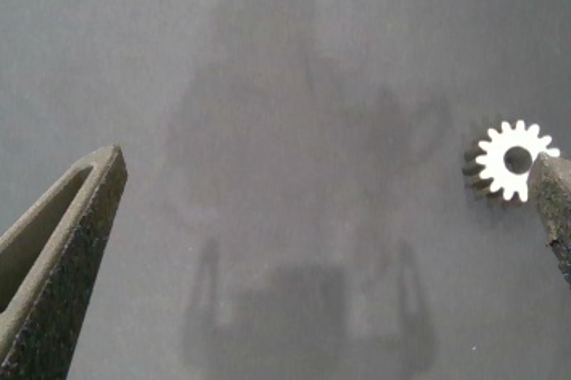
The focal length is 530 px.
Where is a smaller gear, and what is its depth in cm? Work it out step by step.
Position in the image: (500, 161)
Opposite edges: (486, 192), (535, 124)
Size in pixels = √((535 - 486)² + (192 - 124)²) = 84 px
Physical size ≈ 4.3 cm
Depth = focal length × physical size / size in pixels = 530 × 4.3 / 84 = 27.1 cm
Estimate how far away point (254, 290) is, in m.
0.288
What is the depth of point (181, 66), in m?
0.306
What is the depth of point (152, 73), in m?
0.306
